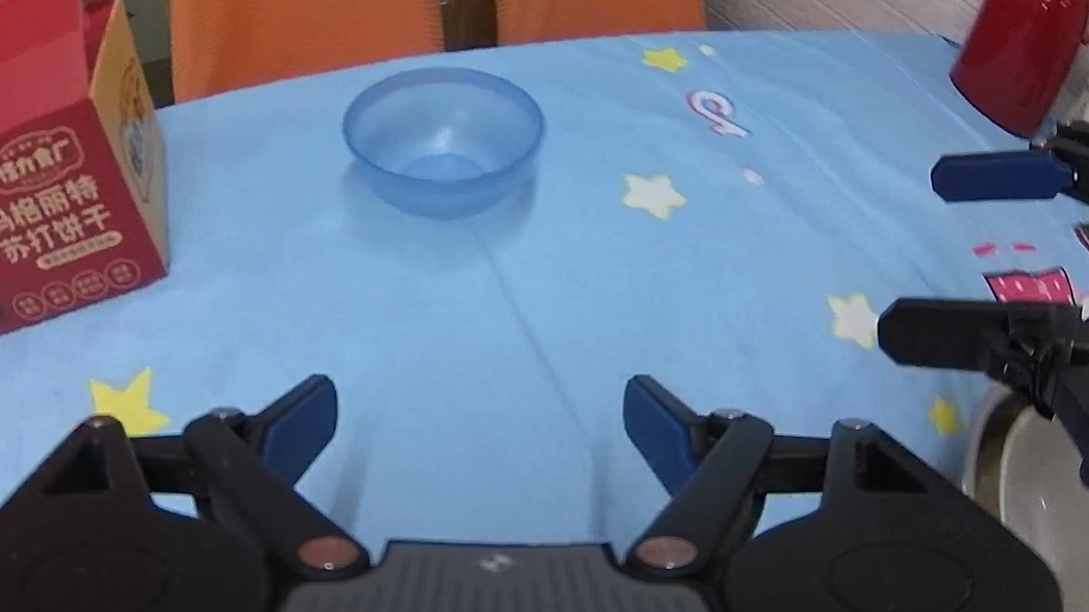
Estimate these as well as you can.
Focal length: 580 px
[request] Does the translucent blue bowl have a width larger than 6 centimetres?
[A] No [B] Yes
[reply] B
